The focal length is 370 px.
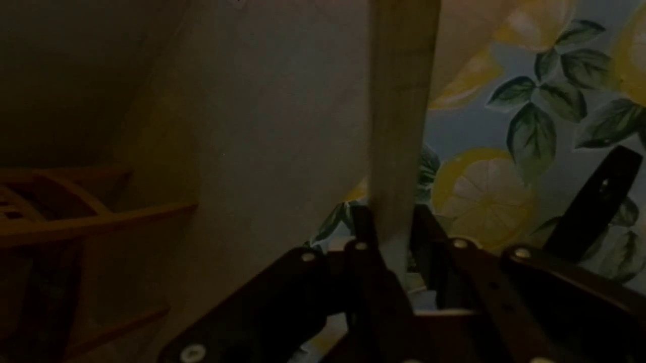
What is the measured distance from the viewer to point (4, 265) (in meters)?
0.86

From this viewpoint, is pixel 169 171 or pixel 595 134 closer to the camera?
pixel 595 134

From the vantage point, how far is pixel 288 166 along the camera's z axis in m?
1.20

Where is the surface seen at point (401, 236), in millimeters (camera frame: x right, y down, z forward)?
(34, 23, 166)

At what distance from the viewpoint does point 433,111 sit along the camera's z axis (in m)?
0.30

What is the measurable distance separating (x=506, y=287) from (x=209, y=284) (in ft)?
4.47

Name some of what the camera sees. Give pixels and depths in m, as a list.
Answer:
- spoon (401, 126): 0.134 m

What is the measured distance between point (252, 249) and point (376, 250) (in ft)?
3.89

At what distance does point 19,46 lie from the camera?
1009 millimetres

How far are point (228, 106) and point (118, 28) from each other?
416 millimetres

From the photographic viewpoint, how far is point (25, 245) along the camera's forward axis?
876 millimetres

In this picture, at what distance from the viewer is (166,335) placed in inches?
55.64

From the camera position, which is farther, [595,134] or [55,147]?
[55,147]

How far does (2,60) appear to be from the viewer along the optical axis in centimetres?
99.9

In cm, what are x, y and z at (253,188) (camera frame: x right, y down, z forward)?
(-24.5, 1.5, 125.5)

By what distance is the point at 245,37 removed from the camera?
125.4 cm

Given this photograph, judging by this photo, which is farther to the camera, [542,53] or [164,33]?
[164,33]

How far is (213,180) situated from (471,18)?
0.95 meters
